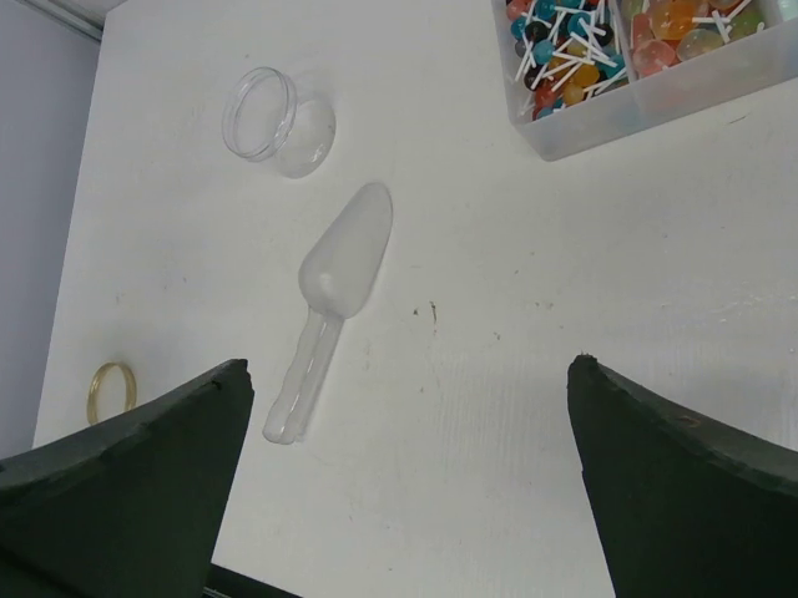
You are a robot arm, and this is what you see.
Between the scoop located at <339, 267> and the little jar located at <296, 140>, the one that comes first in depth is the scoop.
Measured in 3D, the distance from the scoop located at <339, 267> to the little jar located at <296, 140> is 17 centimeters.
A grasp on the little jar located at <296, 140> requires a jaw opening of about 7 centimeters.
